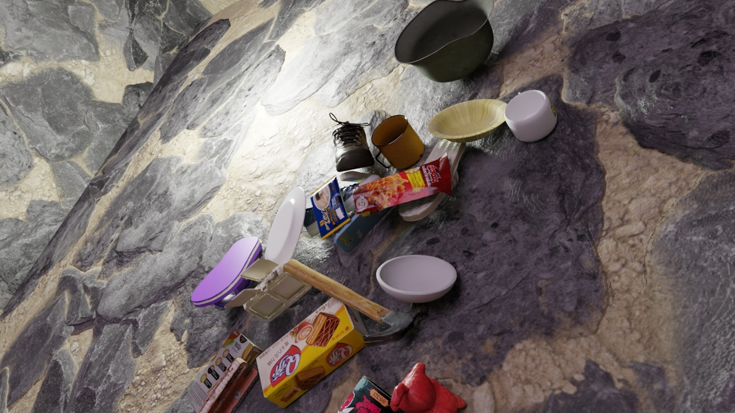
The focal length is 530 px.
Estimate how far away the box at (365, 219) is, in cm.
122.2
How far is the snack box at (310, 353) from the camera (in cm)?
106.2
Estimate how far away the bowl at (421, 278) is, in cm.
99.0
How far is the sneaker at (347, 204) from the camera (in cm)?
127.8
